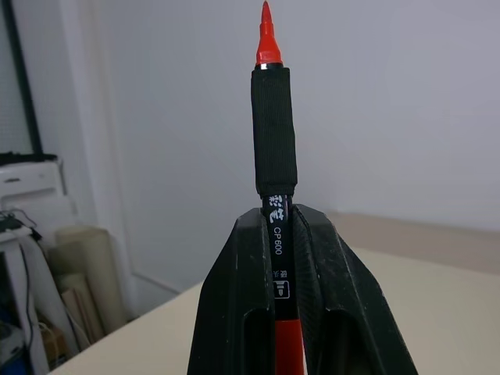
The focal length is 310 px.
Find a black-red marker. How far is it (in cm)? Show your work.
Position in the image: (273, 132)
Edge pixels: (257, 189), (294, 187)
Size in pixels = √((294 - 257)² + (189 - 187)²) = 37 px
Real size ≈ 1.1 cm
Depth = focal length × real size / size in pixels = 310 × 1.1 / 37 = 9.2 cm
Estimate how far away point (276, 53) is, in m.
0.102
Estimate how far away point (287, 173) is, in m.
0.095
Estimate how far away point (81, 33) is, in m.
1.082
